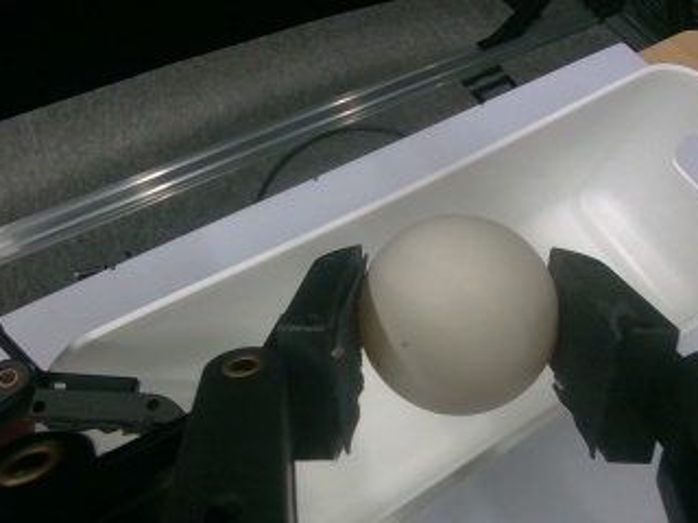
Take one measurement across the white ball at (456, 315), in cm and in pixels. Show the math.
Actual size: about 3.7 cm
Edge pixels: (360, 315), (557, 315)
Size in the image = 557 - 360 = 197 px
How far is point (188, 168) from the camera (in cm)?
111.2
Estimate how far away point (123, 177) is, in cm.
111.0
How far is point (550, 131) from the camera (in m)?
0.199
